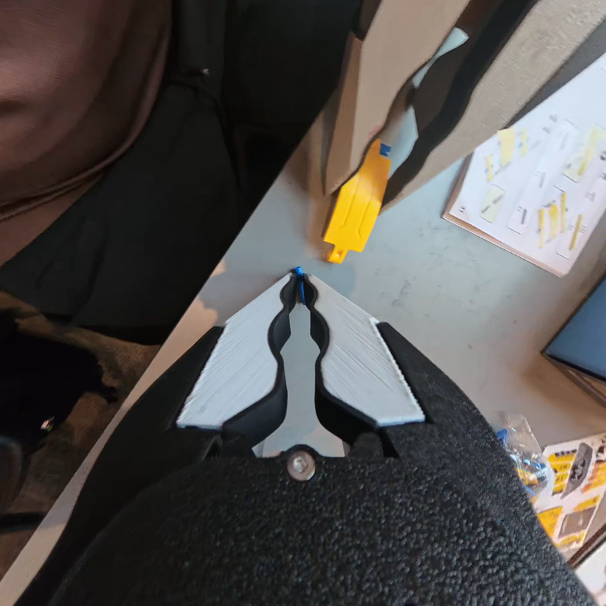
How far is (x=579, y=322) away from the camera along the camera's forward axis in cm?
20.9

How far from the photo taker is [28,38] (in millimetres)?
118

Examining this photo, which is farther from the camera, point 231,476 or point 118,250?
point 118,250

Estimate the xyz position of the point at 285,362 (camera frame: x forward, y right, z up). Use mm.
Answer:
(172, -12, -40)

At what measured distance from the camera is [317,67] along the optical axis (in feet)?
0.772

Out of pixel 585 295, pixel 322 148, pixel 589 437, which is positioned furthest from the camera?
pixel 589 437

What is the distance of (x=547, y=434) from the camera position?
0.257 m

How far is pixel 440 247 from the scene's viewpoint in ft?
0.568

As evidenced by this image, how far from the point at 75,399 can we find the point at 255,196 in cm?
80.3

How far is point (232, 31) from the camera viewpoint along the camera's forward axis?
21.3 centimetres

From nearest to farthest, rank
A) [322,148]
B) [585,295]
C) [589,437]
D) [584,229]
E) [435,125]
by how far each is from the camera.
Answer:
[435,125]
[322,148]
[584,229]
[585,295]
[589,437]

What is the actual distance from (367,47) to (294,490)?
130mm

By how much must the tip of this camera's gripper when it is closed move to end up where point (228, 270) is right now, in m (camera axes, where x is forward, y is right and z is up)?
(-0.005, -0.043, 0.005)

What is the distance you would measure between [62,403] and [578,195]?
3.237 feet

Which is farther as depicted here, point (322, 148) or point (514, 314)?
point (514, 314)

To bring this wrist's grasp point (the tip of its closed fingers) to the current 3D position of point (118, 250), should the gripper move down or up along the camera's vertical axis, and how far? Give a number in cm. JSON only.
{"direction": "up", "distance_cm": 2.9}

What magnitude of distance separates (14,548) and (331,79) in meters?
1.606

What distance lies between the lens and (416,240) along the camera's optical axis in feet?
0.551

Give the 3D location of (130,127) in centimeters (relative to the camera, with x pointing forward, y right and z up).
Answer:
(19.1, -12.9, 13.2)

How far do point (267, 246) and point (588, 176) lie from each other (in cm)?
23.2

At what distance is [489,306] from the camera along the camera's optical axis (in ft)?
0.643

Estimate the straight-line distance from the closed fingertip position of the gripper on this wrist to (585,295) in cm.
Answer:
24.8

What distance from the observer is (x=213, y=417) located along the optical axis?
0.212 ft

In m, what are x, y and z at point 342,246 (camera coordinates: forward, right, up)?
(0.145, 0.023, 0.032)

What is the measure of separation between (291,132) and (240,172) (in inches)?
2.69

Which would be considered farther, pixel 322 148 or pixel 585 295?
pixel 585 295

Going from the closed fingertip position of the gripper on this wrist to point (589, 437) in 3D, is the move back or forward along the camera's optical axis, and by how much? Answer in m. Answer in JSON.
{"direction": "forward", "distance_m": 0.121}
